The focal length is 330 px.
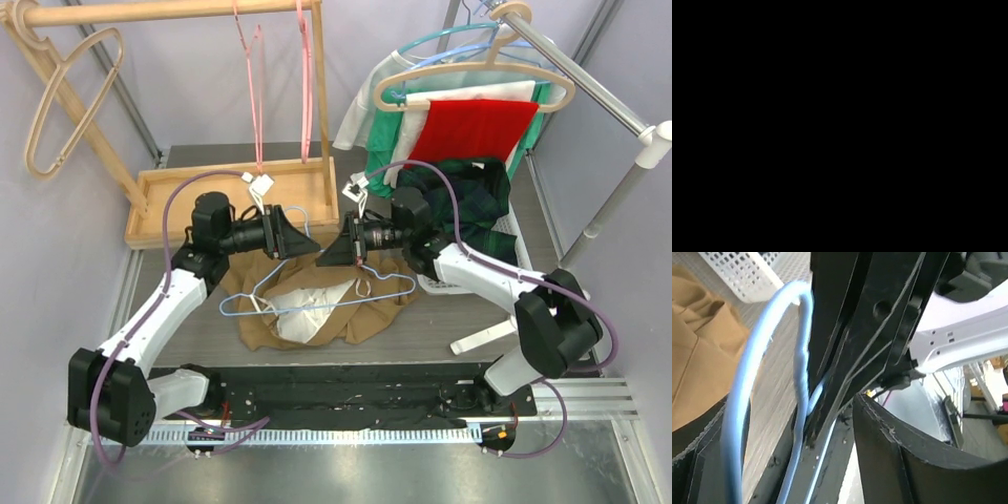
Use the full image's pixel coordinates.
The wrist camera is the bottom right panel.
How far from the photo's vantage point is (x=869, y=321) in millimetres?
158

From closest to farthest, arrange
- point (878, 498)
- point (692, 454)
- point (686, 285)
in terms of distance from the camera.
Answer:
point (692, 454) → point (878, 498) → point (686, 285)

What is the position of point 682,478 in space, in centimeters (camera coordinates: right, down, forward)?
(-3.3, 2.1, 6.6)

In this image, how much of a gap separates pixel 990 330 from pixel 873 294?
37.6 cm

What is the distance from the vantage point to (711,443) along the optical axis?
8.6cm

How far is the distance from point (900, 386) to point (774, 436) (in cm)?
23.3

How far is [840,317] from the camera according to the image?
0.16m

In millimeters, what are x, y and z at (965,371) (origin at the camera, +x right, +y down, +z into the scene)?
(507, -28, 1381)

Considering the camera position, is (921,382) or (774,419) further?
(921,382)

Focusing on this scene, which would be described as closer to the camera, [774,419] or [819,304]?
[819,304]

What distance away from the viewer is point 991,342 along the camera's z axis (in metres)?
0.47

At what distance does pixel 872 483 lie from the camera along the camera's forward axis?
0.357ft

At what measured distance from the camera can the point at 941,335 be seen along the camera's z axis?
1.689 feet

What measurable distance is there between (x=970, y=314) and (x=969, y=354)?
63 millimetres

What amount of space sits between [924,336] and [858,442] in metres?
0.43

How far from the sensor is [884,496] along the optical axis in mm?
94

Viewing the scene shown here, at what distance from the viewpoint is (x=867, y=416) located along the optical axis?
0.377 feet
